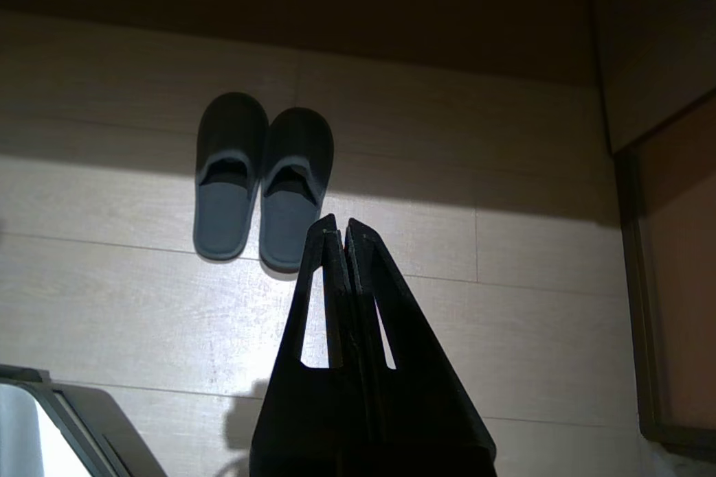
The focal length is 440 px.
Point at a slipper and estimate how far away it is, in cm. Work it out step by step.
Location: (233, 118)
Endpoints: (213, 259), (238, 93)
Span in pixels = sqrt((238 - 213)^2 + (259 - 93)^2) = 168 px
Actual span: about 26.7 cm
Distance = focal length * actual span / span in pixels = 440 * 26.7 / 168 = 69.9 cm
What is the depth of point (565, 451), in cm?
62.4
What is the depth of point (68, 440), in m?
0.360
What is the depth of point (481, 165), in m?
0.738
